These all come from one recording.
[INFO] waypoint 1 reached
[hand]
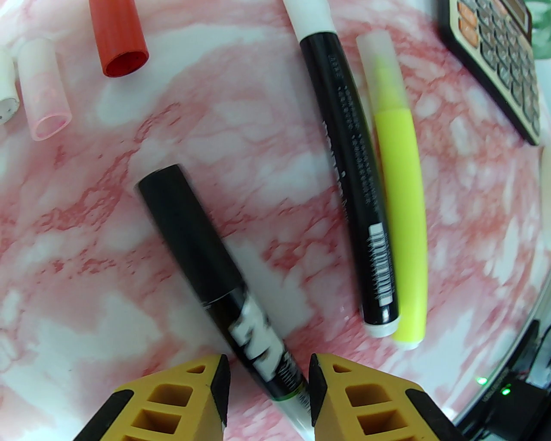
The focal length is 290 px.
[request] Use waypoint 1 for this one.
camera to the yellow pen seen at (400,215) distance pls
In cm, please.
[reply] The camera is 10.0cm from the yellow pen seen at (400,215).
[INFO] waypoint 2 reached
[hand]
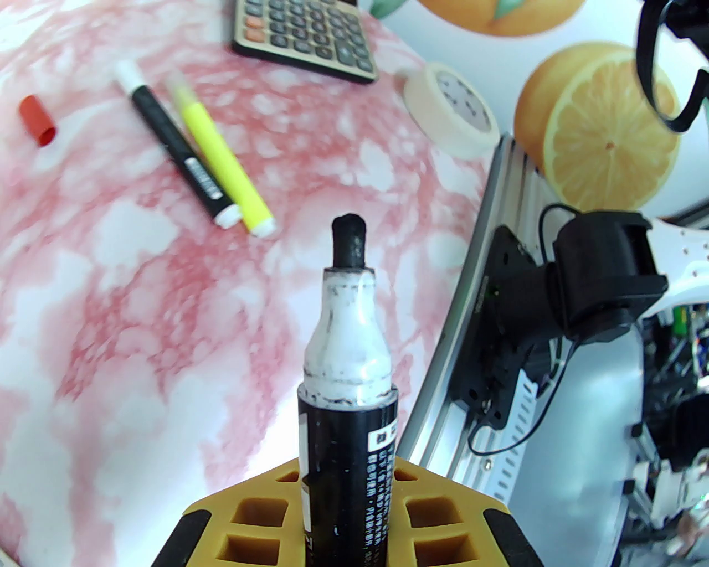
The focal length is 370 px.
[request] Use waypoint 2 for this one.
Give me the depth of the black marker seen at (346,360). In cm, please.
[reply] Roughly 5.0cm.
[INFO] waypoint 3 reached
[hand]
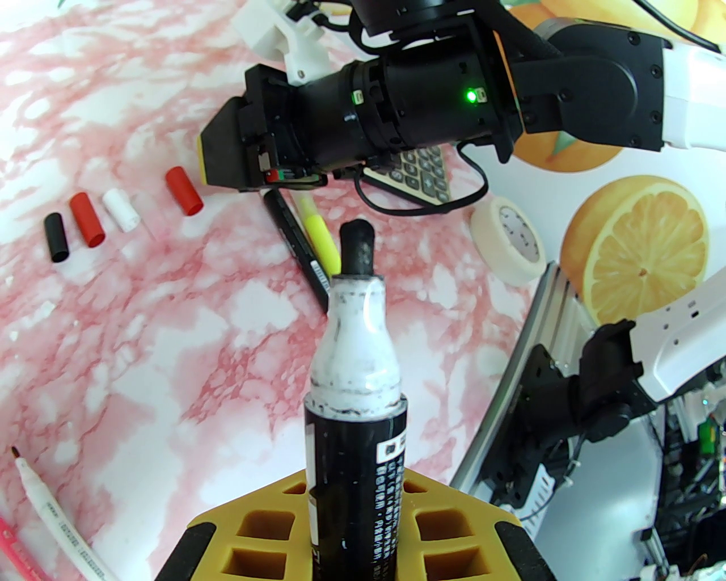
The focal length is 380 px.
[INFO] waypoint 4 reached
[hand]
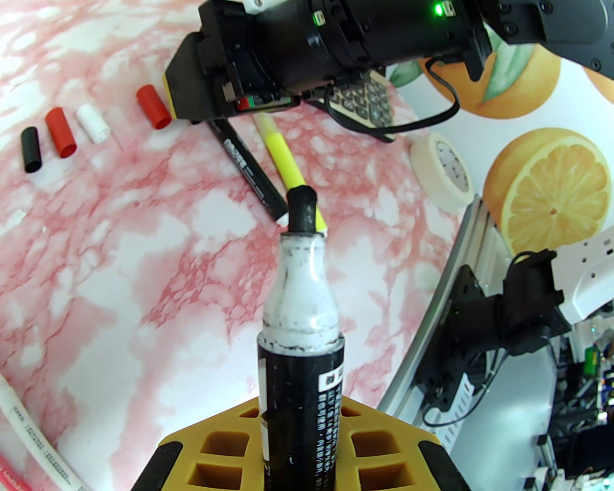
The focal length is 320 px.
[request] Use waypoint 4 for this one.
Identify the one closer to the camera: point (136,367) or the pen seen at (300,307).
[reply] Looks like the pen seen at (300,307).
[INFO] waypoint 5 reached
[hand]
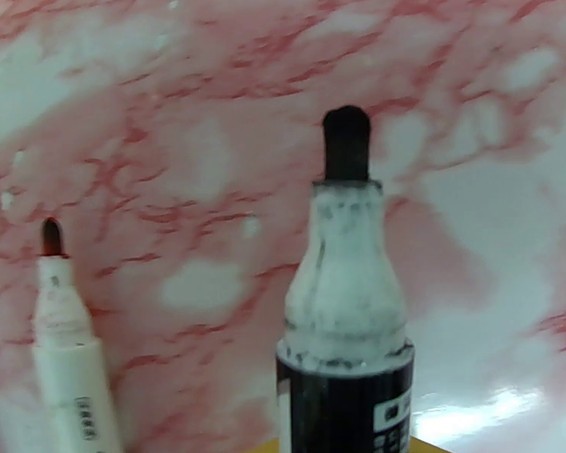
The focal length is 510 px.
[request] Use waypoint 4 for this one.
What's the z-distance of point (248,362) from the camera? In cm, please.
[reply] The camera is 20.1cm from point (248,362).
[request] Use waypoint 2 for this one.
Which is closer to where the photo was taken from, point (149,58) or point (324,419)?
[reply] point (324,419)
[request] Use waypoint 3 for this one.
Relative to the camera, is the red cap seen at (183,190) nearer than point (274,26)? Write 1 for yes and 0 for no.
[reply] 0
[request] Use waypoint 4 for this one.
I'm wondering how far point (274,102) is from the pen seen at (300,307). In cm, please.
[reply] Around 14.7cm.
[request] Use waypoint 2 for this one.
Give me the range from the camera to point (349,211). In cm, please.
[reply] Its depth is about 25.6cm.
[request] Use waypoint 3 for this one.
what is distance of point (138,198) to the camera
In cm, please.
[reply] I'd say 23.6cm.
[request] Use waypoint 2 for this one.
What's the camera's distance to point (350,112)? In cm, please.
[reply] I'd estimate 29.2cm.
